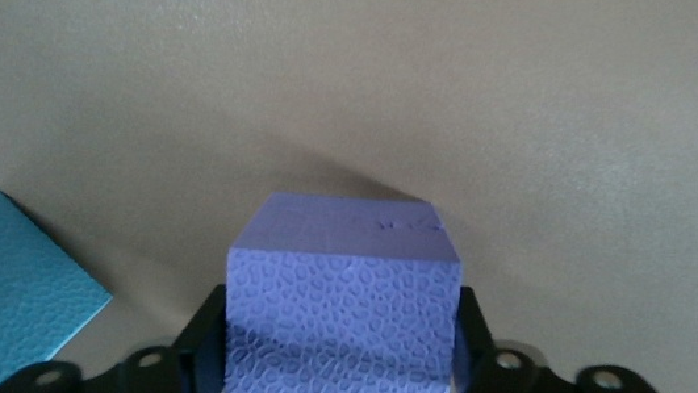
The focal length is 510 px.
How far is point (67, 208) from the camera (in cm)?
18.9
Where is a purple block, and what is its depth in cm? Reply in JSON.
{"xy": [342, 285], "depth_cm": 13.1}
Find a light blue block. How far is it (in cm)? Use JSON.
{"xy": [21, 299], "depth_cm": 16.2}
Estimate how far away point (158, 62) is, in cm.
18.2
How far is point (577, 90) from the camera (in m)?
0.18
